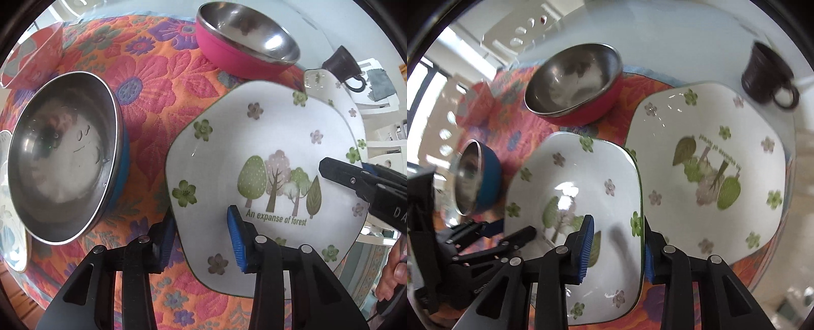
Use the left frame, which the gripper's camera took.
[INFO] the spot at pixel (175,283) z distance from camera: 12 centimetres.
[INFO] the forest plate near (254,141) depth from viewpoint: 12 centimetres.
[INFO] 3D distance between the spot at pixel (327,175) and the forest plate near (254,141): 7 centimetres.
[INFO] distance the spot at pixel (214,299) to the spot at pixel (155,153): 15 centimetres.
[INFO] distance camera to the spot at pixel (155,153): 12 centimetres.
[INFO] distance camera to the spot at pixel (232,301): 12 centimetres.
